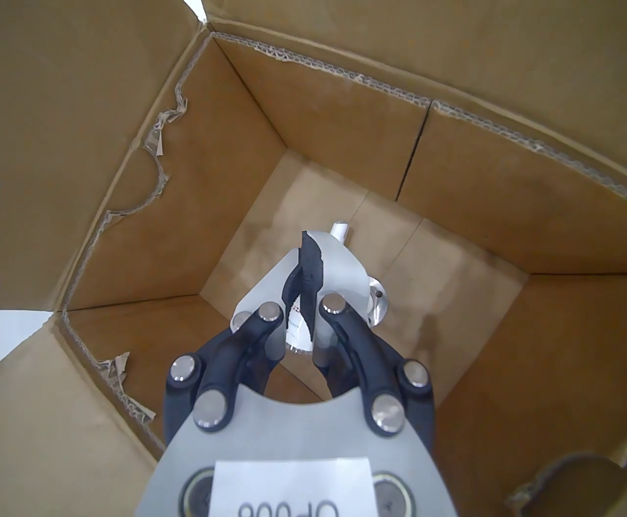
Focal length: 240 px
The real-world distance between the box at (343, 148) and the white bottle at (339, 229) is approximately 0.079 m.
Compared with the surface at (365, 74), the white bottle at (339, 229) is farther from the lens by 0.127 m.
Of the two, the surface at (492, 223) and the box at (343, 148), the one nearest the camera is the surface at (492, 223).
Relative to the camera, the surface at (267, 12) sits at a depth of 0.117 m.
The picture puts the surface at (435, 151) at a depth of 0.129 m.
The distance between the camera and the surface at (438, 408) comes out to 0.216 m.
The estimated distance from the surface at (435, 151) to the surface at (492, 223) is 0.081 m.
